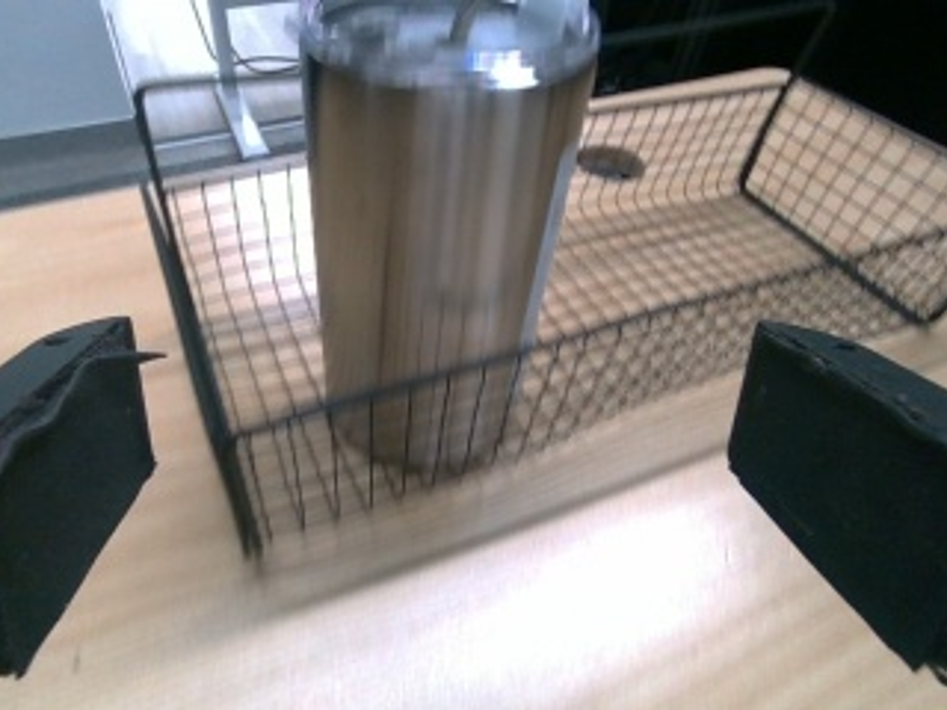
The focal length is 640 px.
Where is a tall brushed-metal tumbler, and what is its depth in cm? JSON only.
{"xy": [445, 81], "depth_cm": 15.6}
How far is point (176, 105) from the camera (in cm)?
181.4
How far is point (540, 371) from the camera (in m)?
0.313
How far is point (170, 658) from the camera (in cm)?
21.9
